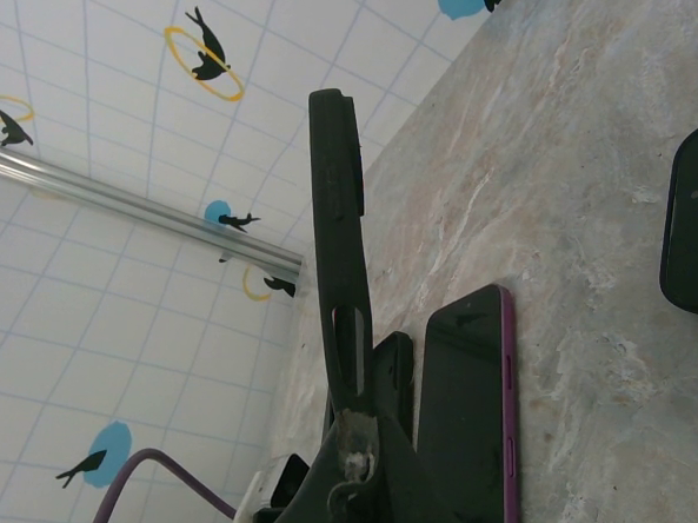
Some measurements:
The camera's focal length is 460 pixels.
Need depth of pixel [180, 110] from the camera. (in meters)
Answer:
0.610 meters
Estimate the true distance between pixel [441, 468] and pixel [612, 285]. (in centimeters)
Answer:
13.3 centimeters
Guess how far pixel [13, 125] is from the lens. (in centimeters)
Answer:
67.2 centimeters
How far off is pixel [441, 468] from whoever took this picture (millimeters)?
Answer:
252 millimeters
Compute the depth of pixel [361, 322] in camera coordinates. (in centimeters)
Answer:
8.7 centimeters
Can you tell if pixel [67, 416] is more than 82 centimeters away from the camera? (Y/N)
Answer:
N
